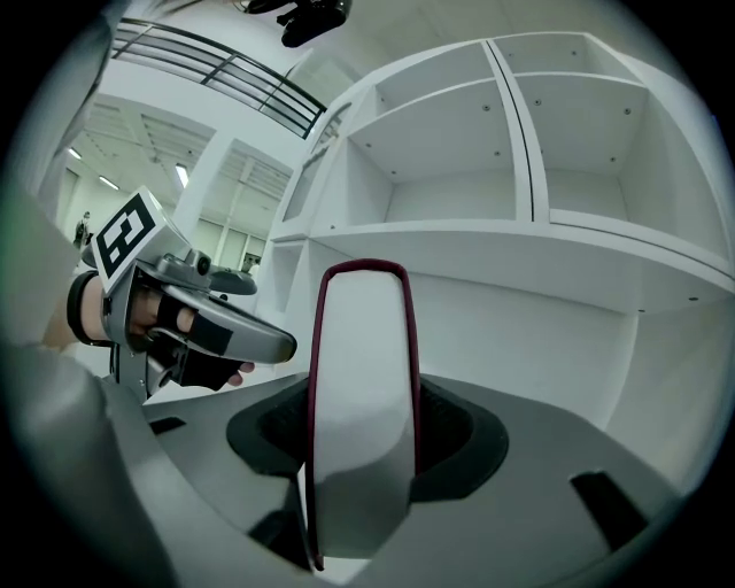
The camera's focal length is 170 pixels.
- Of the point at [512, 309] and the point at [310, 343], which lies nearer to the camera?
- the point at [512, 309]
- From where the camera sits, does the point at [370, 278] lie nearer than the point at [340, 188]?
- yes
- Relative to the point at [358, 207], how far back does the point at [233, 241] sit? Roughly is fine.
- 4038 millimetres
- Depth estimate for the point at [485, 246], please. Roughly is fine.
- 176 millimetres
